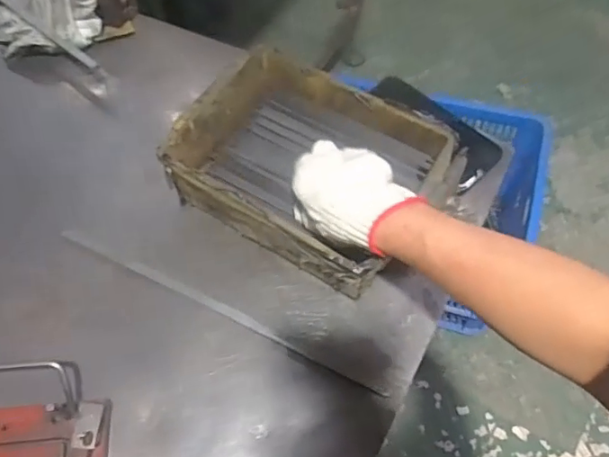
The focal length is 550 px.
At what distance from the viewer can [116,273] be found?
1.769 ft

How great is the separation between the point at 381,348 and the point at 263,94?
11.81 inches

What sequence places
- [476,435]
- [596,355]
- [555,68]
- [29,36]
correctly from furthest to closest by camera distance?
[555,68] > [476,435] > [29,36] > [596,355]

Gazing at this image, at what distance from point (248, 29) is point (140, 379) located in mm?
1578

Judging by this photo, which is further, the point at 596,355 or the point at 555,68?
the point at 555,68

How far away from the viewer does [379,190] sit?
485 mm

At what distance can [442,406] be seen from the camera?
45.12 inches

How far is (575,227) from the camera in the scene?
138.1 centimetres

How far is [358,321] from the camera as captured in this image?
514 millimetres

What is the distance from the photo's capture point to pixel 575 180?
1429 mm

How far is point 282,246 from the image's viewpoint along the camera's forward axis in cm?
54.3

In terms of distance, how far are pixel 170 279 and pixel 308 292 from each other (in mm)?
138

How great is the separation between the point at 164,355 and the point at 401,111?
12.83 inches

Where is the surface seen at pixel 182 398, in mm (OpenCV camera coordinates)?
(-109, 152, 479)

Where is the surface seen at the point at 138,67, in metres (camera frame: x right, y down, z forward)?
(-0.218, -0.211, 0.728)

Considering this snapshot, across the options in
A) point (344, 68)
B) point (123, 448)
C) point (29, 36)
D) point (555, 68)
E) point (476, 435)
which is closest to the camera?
point (123, 448)

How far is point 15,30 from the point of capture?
0.698 metres

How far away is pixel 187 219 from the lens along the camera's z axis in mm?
572

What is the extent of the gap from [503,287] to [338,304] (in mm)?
182

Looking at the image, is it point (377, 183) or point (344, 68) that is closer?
point (377, 183)

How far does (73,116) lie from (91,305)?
23.3 centimetres

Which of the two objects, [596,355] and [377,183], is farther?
[377,183]

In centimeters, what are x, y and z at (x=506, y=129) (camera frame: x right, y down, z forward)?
(43.8, -21.5, 120.4)
